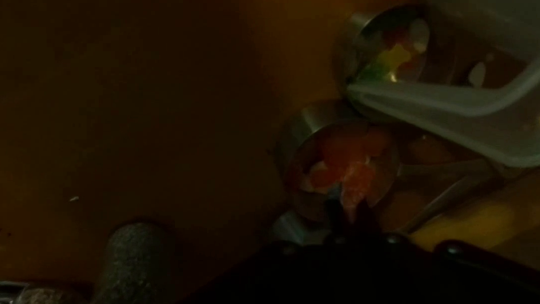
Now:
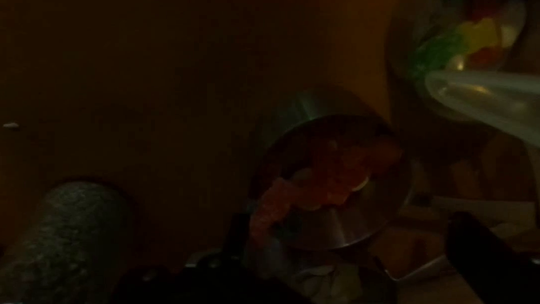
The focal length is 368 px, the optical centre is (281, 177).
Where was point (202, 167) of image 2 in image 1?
[210, 192]
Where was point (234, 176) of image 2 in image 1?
[236, 192]
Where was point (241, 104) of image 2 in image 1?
[224, 141]
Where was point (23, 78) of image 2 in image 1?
[74, 166]
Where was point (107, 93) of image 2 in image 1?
[130, 160]
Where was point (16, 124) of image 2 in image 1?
[77, 197]
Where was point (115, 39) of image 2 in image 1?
[126, 125]
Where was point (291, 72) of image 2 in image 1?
[252, 110]
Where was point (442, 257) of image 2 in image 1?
[421, 211]
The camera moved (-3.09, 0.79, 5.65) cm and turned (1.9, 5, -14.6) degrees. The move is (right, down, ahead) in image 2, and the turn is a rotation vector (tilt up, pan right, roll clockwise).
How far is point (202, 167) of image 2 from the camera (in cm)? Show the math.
Same point in image 1: (210, 192)
Lens distortion: small
Corrected for the turn = (210, 192) rotated by (-1.9, -5, 14.6) degrees = (173, 182)
Disparity in x = 173 − 202 = -29 px
Pixels from centre = 173 − 281 = -108 px
Depth = (focal length × move right − pixels from centre × move ahead) / disparity = (368 × (-3.09) − (-108) × 5.65) / (-29) = (-1137.12 − (-610.2)) / (-29) = -526.92 / (-29) = 18.2 cm
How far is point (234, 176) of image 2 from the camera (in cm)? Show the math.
Same point in image 1: (236, 192)
Lens distortion: small
Corrected for the turn = (236, 192) rotated by (-1.9, -5, 14.6) degrees = (199, 188)
Disparity in x = 199 − 234 = -35 px
Pixels from centre = 199 − 281 = -82 px
Depth = (focal length × move right − pixels from centre × move ahead) / disparity = (368 × (-3.09) − (-82) × 5.65) / (-35) = (-1137.12 − (-463.3)) / (-35) = -673.82 / (-35) = 19.3 cm
